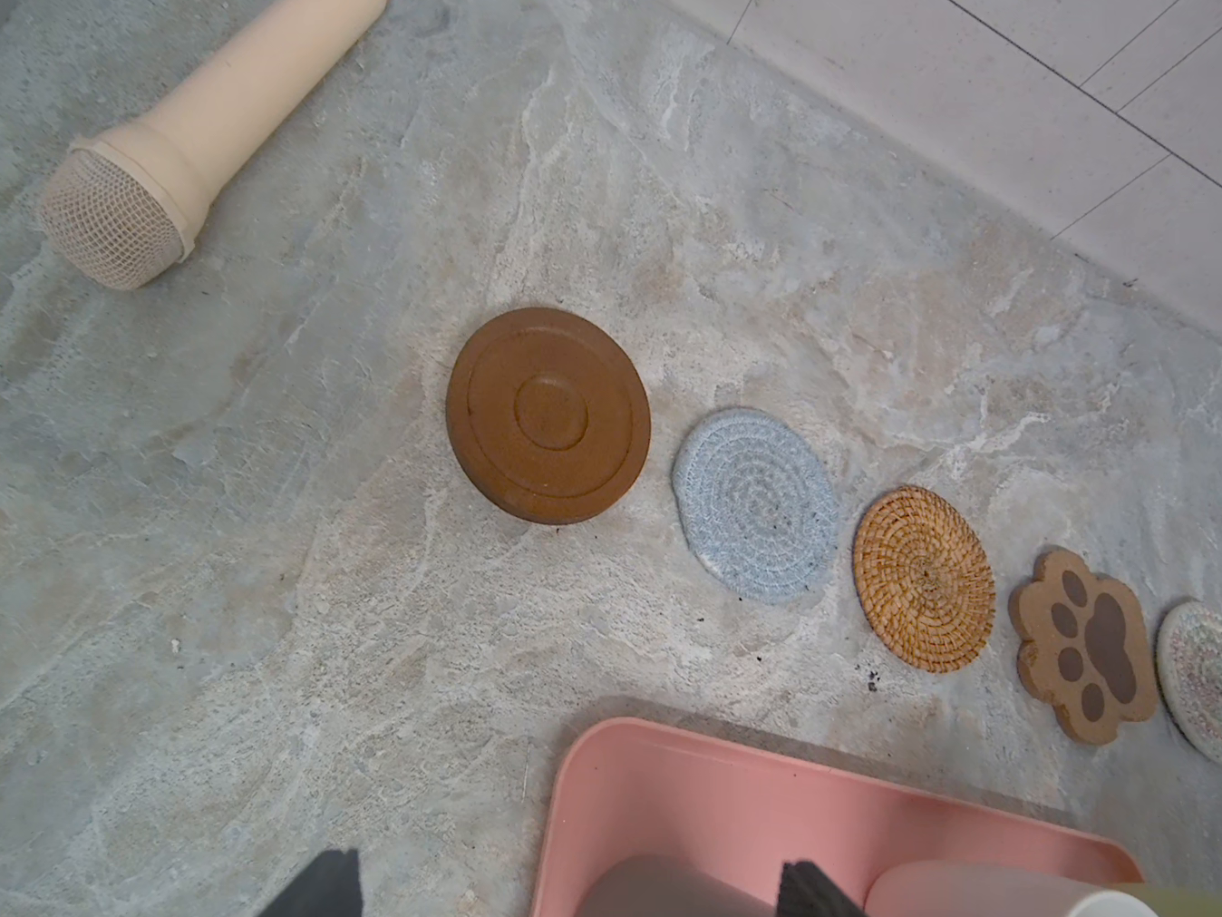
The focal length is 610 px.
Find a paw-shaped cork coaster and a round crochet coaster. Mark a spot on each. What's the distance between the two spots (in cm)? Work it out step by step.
Paw-shaped cork coaster: at (1085, 664), depth ≈ 39.2 cm
Round crochet coaster: at (753, 490), depth ≈ 34.5 cm
Gap across the image ≈ 25.1 cm
Depth gap = 39.2 - 34.5 = 4.7 cm
Total distance = √(gap across the image² + depth gap²) = √(25.1² + 4.7²) = 25.5 cm
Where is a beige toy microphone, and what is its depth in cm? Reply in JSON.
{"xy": [130, 191], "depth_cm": 24.0}
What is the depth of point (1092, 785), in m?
0.379
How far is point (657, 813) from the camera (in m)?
0.287
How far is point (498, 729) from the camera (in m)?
0.277
